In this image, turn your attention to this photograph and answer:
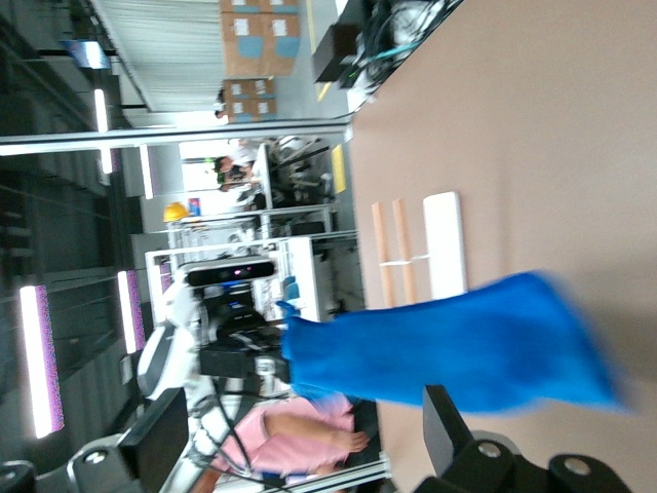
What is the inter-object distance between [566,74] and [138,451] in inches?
22.77

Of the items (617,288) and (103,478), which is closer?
(103,478)

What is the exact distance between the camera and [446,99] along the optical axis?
2.454 feet

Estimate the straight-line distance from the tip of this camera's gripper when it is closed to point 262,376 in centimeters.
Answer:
25.2

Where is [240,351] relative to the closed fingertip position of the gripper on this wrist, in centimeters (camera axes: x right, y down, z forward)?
(-8.2, 4.6, 24.3)

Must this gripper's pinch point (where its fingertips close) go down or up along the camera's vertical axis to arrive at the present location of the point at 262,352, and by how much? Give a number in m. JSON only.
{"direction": "down", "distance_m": 0.046}

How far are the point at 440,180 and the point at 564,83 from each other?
0.320 metres

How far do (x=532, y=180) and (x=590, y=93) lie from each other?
13.4 cm

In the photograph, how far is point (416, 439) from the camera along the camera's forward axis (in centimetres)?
105.4

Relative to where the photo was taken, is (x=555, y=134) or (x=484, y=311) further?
(x=555, y=134)

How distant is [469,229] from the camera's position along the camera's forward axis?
72.1 centimetres

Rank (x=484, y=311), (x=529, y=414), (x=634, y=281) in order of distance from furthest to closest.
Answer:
(x=529, y=414) > (x=634, y=281) > (x=484, y=311)

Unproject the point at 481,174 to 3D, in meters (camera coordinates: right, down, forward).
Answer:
(0.255, -0.125, 0.670)

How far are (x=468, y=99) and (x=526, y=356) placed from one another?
1.616 feet

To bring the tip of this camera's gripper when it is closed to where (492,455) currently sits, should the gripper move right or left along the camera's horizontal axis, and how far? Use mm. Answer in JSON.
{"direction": "right", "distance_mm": 52}

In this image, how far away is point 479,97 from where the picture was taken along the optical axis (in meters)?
0.651

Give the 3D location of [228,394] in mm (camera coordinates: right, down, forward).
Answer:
(-109, 156, 421)

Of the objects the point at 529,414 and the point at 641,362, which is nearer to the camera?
the point at 641,362

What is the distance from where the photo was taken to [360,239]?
1326mm

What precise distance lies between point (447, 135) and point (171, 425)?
73.4 centimetres

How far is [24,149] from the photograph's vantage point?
103.9 cm

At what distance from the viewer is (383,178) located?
1082 mm

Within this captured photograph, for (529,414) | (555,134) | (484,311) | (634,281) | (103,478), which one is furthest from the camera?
(529,414)

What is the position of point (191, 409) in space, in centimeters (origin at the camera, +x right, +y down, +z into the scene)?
(-15.3, 17.7, 43.4)

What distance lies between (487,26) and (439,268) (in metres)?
0.438

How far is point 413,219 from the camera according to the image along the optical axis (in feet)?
3.069

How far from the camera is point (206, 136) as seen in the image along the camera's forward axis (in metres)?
1.159
